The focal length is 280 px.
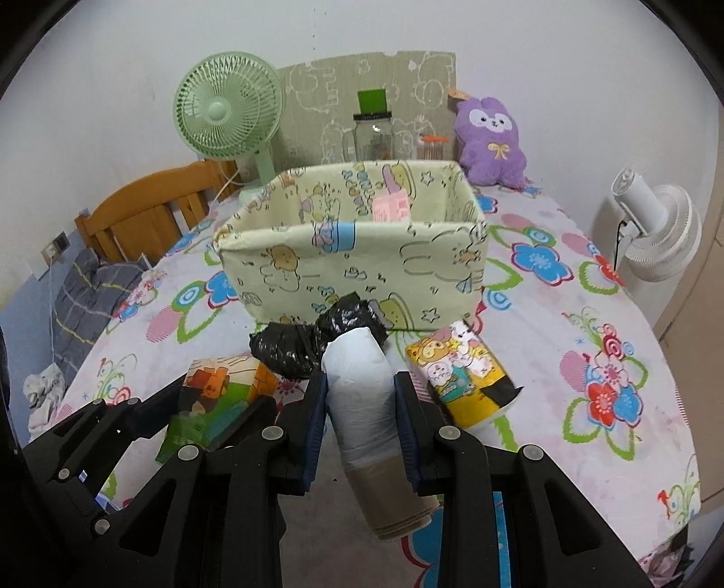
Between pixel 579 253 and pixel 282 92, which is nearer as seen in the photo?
pixel 579 253

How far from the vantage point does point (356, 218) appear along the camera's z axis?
0.31m

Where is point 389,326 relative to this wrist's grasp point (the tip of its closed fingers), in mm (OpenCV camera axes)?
(22, -24, 90)

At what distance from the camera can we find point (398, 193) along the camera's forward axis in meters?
0.28

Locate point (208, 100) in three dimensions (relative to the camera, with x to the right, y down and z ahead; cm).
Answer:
(-25.2, -34.9, 31.3)

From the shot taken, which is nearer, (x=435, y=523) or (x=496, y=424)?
(x=435, y=523)

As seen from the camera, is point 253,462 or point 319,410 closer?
point 253,462

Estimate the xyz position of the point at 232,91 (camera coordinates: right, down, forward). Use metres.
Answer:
(-0.206, -0.354, 0.311)

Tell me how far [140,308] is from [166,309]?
0.07 meters

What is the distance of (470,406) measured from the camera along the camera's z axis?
0.15 m

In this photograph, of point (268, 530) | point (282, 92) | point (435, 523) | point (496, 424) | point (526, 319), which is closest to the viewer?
point (268, 530)

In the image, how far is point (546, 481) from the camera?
5.2 centimetres

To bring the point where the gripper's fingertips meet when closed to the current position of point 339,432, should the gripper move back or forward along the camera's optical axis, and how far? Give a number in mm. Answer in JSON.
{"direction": "back", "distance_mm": 22}

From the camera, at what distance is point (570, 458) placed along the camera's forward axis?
0.13 meters

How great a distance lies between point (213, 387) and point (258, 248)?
0.10 m

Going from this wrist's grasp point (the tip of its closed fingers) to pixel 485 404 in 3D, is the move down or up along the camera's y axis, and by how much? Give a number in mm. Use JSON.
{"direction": "down", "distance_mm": 20}

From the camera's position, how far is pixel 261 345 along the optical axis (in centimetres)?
20.0

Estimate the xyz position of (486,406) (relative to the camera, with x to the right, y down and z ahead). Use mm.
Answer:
(75, 57, 147)

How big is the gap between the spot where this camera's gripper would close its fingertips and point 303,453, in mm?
60

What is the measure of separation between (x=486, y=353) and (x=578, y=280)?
0.617ft

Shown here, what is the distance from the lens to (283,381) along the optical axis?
0.21 meters

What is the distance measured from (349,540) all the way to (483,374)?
0.13 meters

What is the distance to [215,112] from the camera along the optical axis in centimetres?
32.9

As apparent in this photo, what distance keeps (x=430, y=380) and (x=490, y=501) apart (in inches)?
4.78

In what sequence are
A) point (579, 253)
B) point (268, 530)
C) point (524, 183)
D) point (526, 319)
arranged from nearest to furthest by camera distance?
point (268, 530), point (526, 319), point (579, 253), point (524, 183)

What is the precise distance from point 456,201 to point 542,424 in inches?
7.66

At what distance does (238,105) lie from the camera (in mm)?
332
